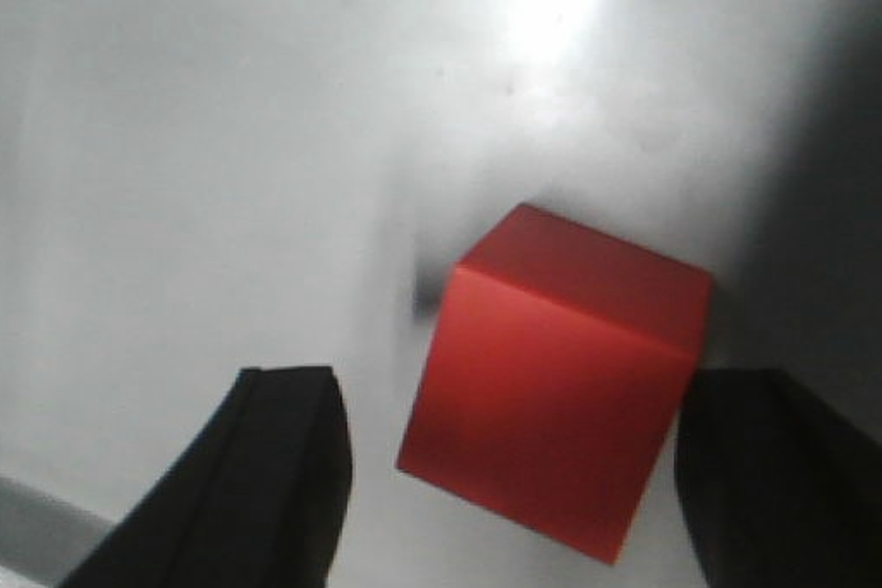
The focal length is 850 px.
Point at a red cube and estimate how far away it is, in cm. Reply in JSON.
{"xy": [568, 341], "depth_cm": 11.6}
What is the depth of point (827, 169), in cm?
12.9
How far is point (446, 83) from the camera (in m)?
0.14
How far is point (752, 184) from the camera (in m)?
0.13
